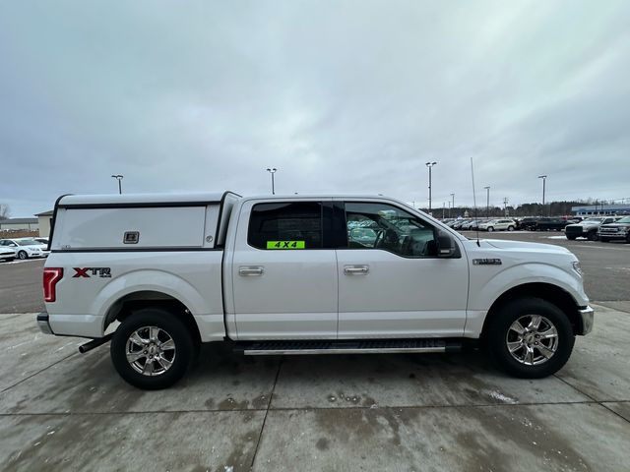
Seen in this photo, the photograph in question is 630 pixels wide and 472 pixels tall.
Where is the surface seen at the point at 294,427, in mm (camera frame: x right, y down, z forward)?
(-169, 1600, 2568)

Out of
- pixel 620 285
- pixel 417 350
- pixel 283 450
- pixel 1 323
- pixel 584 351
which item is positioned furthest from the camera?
pixel 620 285

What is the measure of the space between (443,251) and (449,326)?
0.83 meters

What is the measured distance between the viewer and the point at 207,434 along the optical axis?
251cm

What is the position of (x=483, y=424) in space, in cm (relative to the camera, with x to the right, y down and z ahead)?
(140, 156, 255)

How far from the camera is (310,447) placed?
2.34 m

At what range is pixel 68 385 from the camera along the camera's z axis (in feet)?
10.9

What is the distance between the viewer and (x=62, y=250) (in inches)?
124

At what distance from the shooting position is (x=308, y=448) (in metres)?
2.33

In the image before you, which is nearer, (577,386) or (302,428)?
(302,428)

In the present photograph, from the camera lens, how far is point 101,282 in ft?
10.2

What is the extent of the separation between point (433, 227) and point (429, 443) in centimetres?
192

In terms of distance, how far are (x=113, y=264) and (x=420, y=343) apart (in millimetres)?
3231

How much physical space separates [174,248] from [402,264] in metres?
2.31

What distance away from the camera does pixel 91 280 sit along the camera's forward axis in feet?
10.2

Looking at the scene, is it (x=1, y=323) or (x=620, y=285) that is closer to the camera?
(x=1, y=323)

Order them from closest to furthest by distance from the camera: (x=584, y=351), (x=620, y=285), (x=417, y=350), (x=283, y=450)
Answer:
(x=283, y=450), (x=417, y=350), (x=584, y=351), (x=620, y=285)

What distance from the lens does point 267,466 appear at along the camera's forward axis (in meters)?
2.19

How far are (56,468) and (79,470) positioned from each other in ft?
0.60

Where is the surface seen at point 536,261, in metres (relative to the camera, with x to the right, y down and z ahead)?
(2.31, 0.26, 3.19)

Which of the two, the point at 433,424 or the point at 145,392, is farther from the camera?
the point at 145,392

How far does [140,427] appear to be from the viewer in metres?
2.62

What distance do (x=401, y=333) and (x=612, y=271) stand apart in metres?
9.96
